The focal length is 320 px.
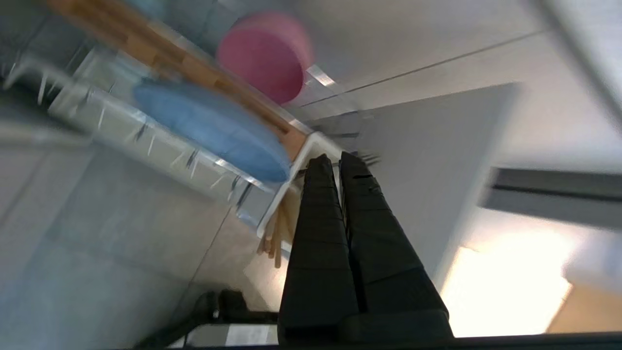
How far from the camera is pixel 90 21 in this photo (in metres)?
0.355

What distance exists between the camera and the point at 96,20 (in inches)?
14.12

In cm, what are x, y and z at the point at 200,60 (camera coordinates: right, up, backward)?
(-13.1, 14.3, -38.4)

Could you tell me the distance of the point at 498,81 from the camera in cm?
41.0

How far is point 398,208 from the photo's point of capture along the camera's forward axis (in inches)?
13.90

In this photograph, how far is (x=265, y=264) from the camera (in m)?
1.004

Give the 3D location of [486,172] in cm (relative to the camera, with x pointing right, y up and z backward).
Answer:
(16.3, 0.5, -28.7)

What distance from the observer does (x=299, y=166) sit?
43.1 centimetres

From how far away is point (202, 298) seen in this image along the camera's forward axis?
0.894 meters

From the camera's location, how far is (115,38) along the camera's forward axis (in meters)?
0.368

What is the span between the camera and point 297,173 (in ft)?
1.420
